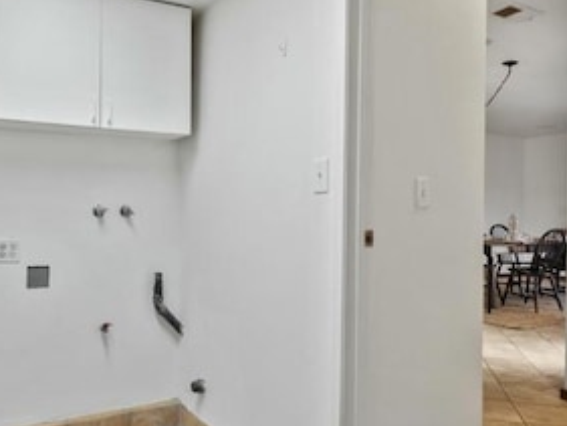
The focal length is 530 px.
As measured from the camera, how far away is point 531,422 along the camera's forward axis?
2727mm

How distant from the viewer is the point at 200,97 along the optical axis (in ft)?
8.65

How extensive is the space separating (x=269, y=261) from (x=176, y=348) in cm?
108

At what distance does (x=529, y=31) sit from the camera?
3.84m

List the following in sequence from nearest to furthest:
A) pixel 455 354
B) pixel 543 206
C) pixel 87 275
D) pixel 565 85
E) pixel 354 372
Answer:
pixel 354 372 → pixel 455 354 → pixel 87 275 → pixel 565 85 → pixel 543 206

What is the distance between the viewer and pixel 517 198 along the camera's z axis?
30.1ft

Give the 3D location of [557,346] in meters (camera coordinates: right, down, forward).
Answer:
(2.16, 1.06, 4.37)

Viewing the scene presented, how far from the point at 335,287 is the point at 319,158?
44 cm

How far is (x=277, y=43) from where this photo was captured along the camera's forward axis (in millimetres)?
2067

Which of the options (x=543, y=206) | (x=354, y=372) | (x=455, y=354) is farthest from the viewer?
(x=543, y=206)

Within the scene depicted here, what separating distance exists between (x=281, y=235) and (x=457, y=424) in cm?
100

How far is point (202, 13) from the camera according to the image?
2685 millimetres

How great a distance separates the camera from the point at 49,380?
2480 millimetres

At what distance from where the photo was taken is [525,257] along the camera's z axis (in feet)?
31.0

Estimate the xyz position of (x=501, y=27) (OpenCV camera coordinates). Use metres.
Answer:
(1.49, -1.28, 3.76)

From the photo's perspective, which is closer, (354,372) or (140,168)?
(354,372)

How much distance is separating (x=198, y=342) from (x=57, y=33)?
1606mm

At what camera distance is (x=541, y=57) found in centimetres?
450

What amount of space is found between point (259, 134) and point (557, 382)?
8.39ft

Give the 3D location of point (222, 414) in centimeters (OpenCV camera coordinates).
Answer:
(-29, 92, 238)

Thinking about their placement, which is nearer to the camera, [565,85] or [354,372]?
[354,372]

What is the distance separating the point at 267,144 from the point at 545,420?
79.6 inches

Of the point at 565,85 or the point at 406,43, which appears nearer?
the point at 406,43
